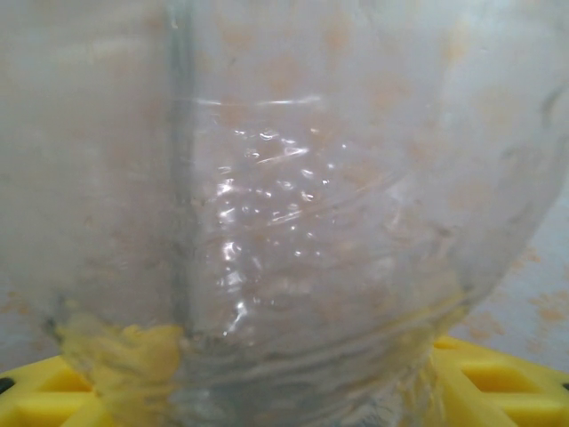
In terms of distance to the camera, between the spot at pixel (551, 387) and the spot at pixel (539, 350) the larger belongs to the spot at pixel (539, 350).
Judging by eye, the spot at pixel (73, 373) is 7.1cm from the camera.
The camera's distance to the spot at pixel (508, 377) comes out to 6.9cm.
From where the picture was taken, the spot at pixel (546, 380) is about 6.5cm away.
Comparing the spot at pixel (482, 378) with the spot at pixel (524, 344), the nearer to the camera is the spot at pixel (482, 378).
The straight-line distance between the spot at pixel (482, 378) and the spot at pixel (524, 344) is 52.0cm.
